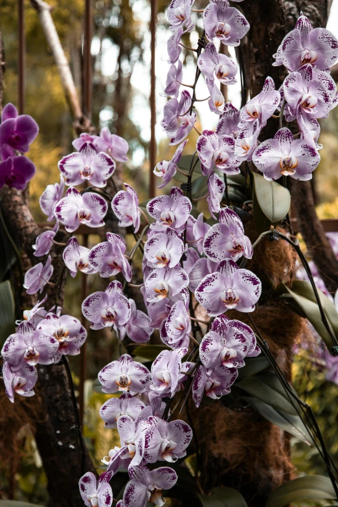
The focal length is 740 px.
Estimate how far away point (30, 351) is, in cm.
93.2
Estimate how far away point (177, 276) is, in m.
0.854
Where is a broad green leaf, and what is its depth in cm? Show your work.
Location: (281, 419)
Edge pixels: (243, 396), (310, 444)
Size in the image = sqrt((310 - 243)**2 + (444 - 396)**2) = 82 px
Actual size ~ 11.5 cm
Depth = focal length * actual size / size in the image = 740 * 11.5 / 82 = 103.8 cm
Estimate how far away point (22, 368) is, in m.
0.952
